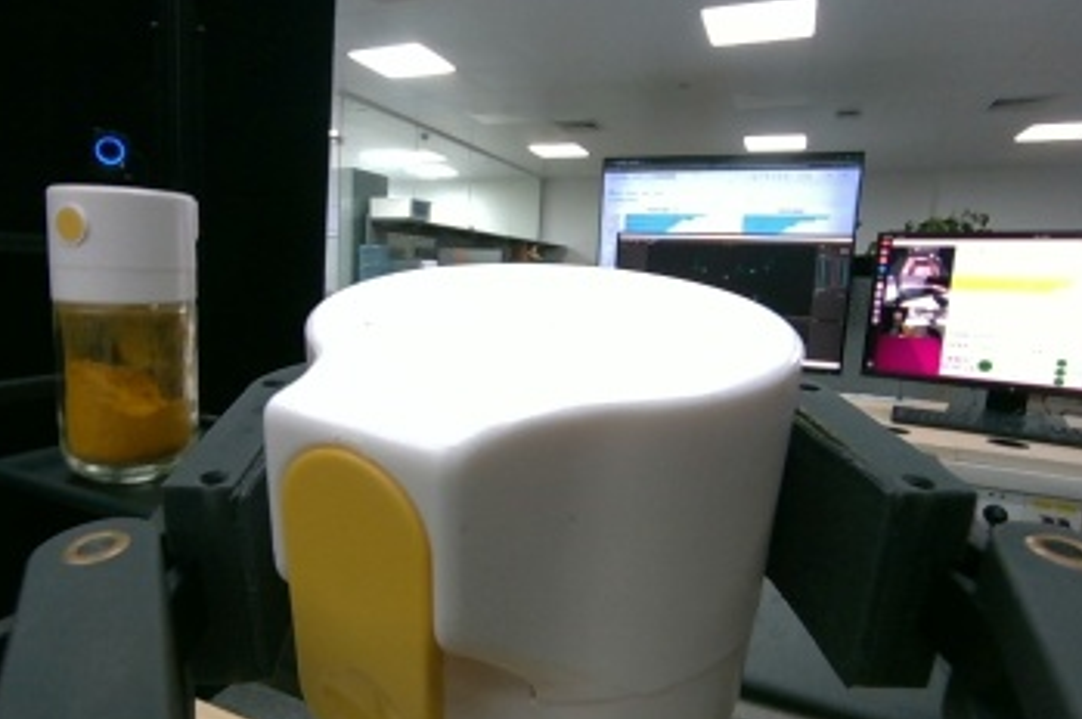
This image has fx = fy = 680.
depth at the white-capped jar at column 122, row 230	0.26m.
